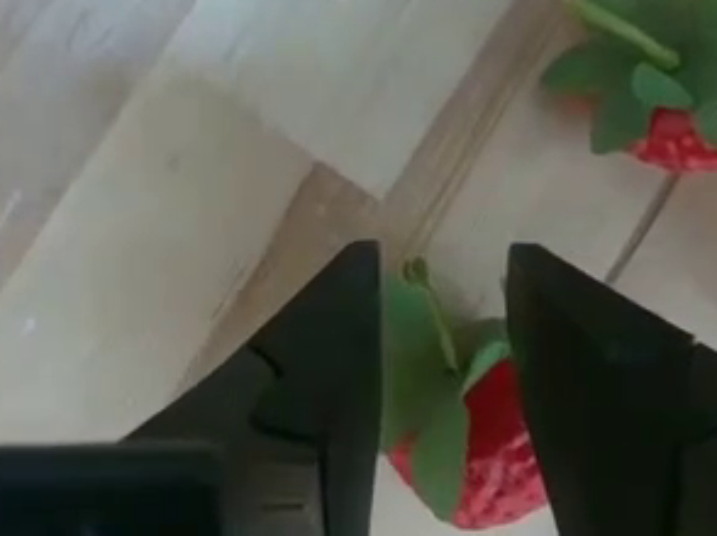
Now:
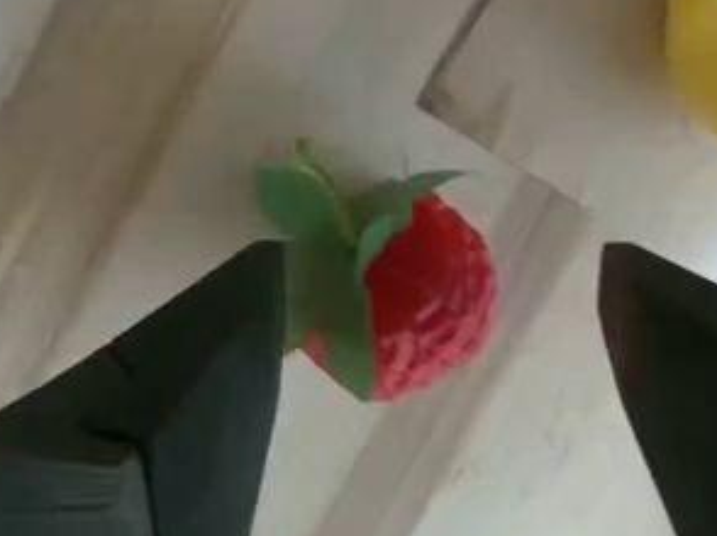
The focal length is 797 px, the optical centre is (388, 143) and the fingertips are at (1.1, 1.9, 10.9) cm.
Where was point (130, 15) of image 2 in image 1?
[337, 241]
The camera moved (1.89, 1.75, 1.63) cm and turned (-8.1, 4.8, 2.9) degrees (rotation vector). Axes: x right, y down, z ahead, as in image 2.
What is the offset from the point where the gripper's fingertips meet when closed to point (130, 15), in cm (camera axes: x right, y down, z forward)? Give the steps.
Same point in image 1: (337, 241)
Lens distortion: small
Corrected for the turn = (337, 241) rotated by (8.1, -4.8, -2.9) degrees = (272, 132)
Shift in x = 272 − 130 = 142 px
Pixels from centre = 272 − 388 = -116 px
Depth = (focal length × move right − pixels from centre × move ahead) ÷ shift = (797 × 1.89 − (-116) × 1.63) ÷ 142 = (1506.33 − (-189.08)) ÷ 142 = 1695.41 ÷ 142 = 11.9 cm
Right of the camera = (x − centre x) × depth ÷ focal length = (130 − 388) × 11.9 ÷ 797 = -3.9 cm
Down from the camera = (y − centre y) × depth ÷ focal length = (15 − 143) × 11.9 ÷ 797 = -1.9 cm
Offset = (right, down, depth) − fingertips = (-3.9, -1.9, 11.9) − (1.1, 1.9, 10.9) = (-5.0, -3.8, 1.0) cm
Between the fingers? no
